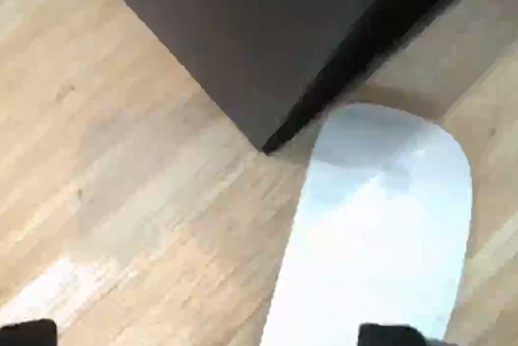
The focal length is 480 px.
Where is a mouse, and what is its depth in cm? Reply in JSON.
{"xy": [367, 268], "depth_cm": 14.9}
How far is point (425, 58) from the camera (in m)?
0.169
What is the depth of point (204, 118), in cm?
16.8
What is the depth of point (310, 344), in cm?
15.1
